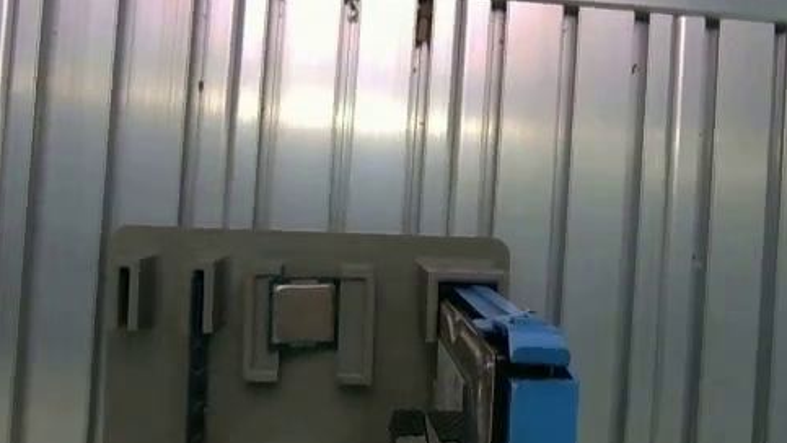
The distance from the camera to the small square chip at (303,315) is 32.5 cm.
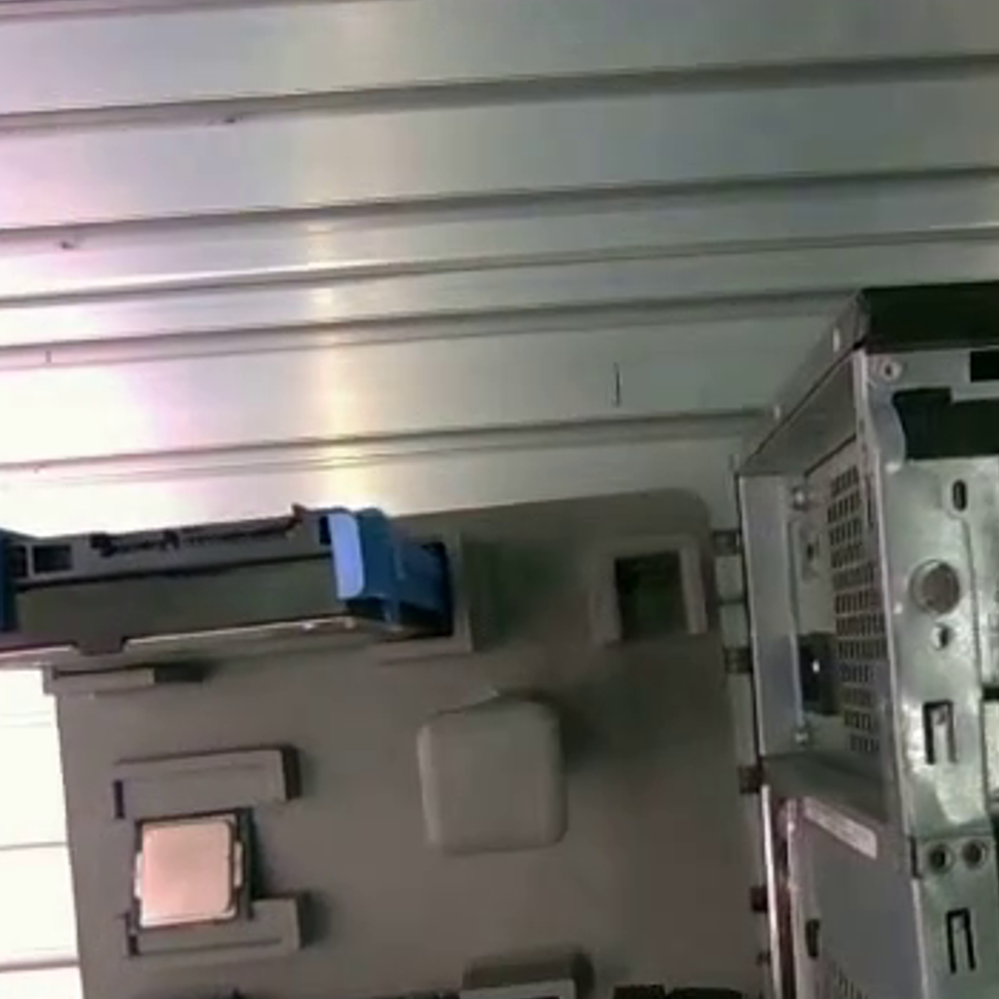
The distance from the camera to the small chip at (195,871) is 35.5 cm.
